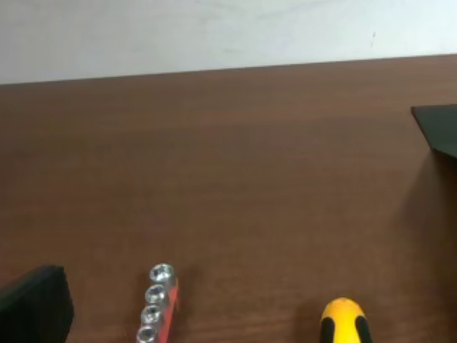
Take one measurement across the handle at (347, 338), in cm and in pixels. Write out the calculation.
Physical size ≈ 2.6 cm
Edges: (321, 338), (370, 338)
Size in pixels = 370 − 321 = 49 px
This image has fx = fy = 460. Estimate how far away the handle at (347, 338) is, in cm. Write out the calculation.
Distance = focal length × physical size ÷ size in pixels = 460 × 2.6 ÷ 49 = 24.4 cm
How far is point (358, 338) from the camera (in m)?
0.236
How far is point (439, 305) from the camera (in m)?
0.287
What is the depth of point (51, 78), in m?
0.591
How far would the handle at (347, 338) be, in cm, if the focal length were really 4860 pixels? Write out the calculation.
Distance = focal length × physical size ÷ size in pixels = 4860 × 2.6 ÷ 49 = 257.9 cm
